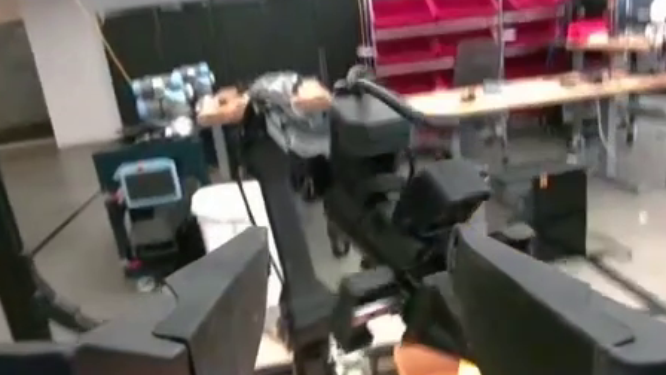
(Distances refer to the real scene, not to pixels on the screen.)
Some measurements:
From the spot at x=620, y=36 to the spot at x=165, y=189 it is 3.53 metres.
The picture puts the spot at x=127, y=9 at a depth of 4.45 metres.
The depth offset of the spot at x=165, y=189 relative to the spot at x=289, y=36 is -1.84 metres.
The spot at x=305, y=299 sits 0.66 metres from the camera.
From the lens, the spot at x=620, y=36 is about 3.71 metres away.
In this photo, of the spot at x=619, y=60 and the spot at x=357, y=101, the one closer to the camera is the spot at x=357, y=101.
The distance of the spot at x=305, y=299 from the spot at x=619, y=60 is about 3.96 metres.
